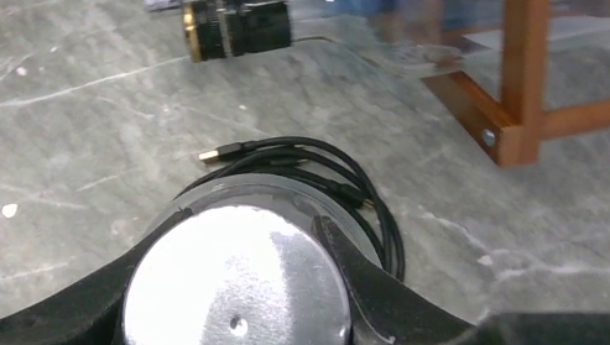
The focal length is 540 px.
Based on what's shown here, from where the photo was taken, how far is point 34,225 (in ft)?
1.208

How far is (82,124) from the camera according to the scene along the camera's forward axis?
0.386 m

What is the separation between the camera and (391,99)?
0.400m

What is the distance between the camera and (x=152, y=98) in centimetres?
39.3

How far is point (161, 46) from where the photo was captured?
40.2cm

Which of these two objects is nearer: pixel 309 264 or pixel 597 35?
pixel 309 264

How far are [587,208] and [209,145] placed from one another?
10.66 inches

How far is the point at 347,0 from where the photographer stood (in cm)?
24.2

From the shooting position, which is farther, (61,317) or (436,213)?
(436,213)

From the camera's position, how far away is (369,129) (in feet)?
1.294

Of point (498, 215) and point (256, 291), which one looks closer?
point (256, 291)

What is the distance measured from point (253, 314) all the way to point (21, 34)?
40.6 centimetres

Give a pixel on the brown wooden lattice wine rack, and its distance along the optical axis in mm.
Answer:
(530,15), 200 mm

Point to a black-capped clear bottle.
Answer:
(239, 26)

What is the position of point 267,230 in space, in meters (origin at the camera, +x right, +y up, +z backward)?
(-0.006, -0.009, -0.083)

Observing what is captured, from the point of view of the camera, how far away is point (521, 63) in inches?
8.31

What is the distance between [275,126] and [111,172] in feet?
0.402

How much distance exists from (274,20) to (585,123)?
141 millimetres

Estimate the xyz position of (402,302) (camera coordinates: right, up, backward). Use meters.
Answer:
(0.015, -0.020, -0.086)
